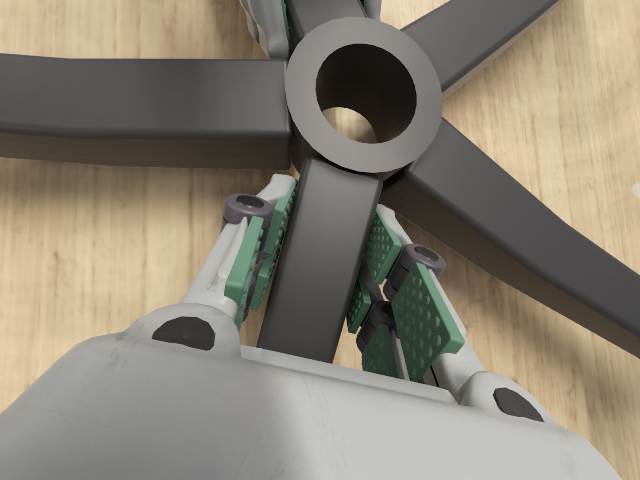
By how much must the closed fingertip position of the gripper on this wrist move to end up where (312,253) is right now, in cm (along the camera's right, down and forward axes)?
(-0.4, 0.2, -1.5)

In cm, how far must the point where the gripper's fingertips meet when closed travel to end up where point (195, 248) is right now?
9.5

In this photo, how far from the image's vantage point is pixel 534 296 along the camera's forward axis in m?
0.165

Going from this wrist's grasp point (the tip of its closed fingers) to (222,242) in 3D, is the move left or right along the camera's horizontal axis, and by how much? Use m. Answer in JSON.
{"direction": "left", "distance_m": 0.027}

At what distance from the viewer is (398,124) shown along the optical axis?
0.140 meters

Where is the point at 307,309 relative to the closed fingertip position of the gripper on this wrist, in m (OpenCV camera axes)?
(-0.006, 0.027, -0.016)

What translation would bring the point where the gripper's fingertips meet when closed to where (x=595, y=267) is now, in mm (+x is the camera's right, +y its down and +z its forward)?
(150, 11, 10)

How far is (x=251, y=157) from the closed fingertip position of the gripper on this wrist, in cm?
6.1

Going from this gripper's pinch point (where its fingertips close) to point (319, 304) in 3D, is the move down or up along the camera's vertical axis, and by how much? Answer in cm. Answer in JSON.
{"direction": "down", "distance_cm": 2.5}

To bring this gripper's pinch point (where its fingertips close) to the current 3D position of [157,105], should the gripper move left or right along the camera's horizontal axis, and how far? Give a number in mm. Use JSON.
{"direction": "left", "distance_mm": 71}

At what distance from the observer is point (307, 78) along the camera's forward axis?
0.114m

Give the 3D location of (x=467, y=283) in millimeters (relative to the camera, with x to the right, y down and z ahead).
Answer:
(116, 34, 200)

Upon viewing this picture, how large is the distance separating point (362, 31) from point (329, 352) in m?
0.150

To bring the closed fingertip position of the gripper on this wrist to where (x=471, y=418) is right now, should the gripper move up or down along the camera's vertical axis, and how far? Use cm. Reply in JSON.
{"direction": "down", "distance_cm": 2.3}

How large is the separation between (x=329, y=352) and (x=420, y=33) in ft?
0.540

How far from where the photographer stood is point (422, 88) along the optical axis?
123 mm

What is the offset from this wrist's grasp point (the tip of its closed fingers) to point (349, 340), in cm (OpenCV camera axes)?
(2.1, 6.8, 5.3)

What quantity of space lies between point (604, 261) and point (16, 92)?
0.956 feet

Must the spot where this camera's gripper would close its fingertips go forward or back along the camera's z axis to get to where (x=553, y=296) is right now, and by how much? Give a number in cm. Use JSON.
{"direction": "forward", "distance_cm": 2.1}

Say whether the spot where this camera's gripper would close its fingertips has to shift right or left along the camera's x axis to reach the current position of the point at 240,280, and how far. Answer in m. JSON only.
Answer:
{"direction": "left", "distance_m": 0.017}
